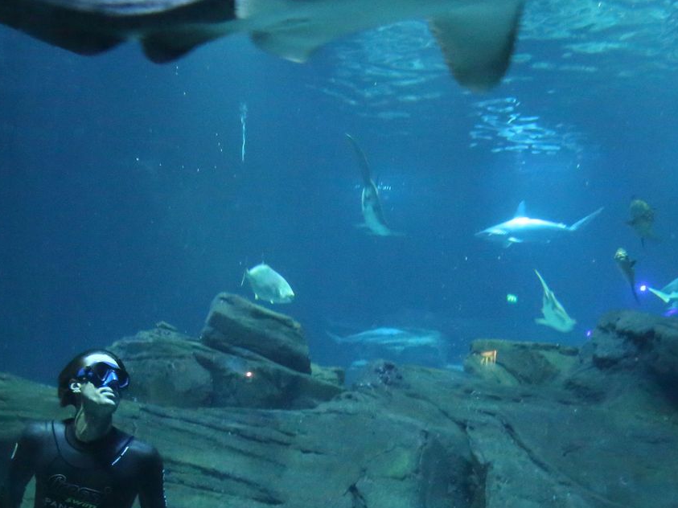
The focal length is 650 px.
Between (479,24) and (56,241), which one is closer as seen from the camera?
(479,24)

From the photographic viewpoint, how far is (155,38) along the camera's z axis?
2.42m

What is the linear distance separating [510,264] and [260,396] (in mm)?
65199

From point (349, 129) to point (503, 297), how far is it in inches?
1599

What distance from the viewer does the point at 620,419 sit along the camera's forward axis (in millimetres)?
7473

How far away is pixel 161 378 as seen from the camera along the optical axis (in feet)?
26.9

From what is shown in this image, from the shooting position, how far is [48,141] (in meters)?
24.9

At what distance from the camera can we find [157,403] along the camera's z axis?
7.70 m

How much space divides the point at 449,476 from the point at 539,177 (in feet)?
133

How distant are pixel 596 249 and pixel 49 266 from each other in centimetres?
6749

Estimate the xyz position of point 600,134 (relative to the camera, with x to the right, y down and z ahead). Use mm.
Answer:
(12536, -5834, 33396)

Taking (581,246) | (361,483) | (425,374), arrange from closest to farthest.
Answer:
(361,483) < (425,374) < (581,246)

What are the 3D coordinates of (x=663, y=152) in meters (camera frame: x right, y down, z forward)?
(17.10, -5.44, 36.92)

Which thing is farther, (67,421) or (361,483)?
(361,483)

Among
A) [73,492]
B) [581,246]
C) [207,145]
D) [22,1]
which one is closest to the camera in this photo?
[22,1]

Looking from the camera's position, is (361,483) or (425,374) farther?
(425,374)

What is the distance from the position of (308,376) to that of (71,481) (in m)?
5.84

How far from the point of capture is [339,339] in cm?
3223

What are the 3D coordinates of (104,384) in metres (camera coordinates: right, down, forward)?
(-1.21, 0.67, 3.26)

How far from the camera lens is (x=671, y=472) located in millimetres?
6784

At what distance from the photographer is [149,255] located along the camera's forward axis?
3106cm

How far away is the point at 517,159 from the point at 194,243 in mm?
19158

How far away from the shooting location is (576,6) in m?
19.2
